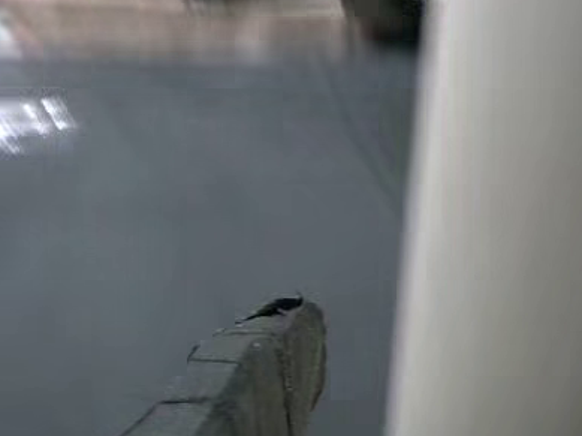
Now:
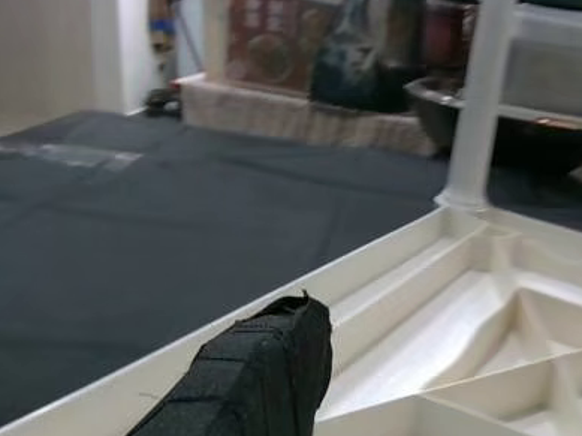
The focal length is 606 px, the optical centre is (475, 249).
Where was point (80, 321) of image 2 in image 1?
hidden
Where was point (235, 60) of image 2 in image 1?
out of view
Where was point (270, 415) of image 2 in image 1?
on the gripper
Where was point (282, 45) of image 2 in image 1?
out of view
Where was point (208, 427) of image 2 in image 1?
on the gripper
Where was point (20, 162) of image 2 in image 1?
out of view
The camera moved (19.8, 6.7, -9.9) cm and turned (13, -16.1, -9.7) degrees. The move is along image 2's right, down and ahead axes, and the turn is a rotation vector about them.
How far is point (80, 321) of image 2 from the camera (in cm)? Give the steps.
Match in image 1: hidden, so can't triangulate
Depth ≈ 36.6 cm
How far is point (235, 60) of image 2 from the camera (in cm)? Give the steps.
Match in image 1: out of view, so can't triangulate
Depth ≈ 113.0 cm
